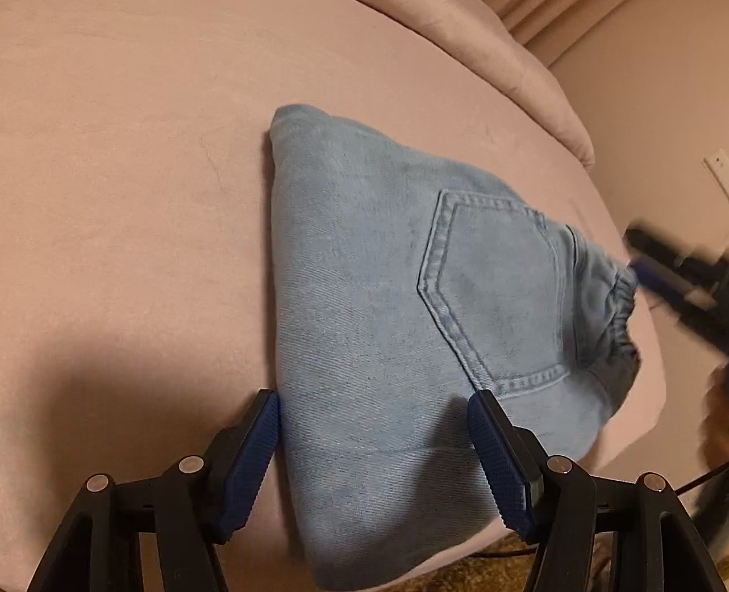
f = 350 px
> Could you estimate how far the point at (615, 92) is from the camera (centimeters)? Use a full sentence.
Looking through the camera, the point at (615, 92) is about 101.1 centimeters away.
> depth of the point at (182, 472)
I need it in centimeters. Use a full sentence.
The point at (182, 472) appears at a camera distance of 6.4 centimeters.
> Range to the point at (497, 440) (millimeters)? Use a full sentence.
The distance from the camera to the point at (497, 440) is 82 millimeters.
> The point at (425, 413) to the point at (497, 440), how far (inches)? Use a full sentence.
The Euclidean distance from the point at (425, 413) to the point at (497, 440) measures 1.3 inches.
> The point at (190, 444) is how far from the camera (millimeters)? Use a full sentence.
The point at (190, 444) lies at roughly 90 millimeters from the camera.
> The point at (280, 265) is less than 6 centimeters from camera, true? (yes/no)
no
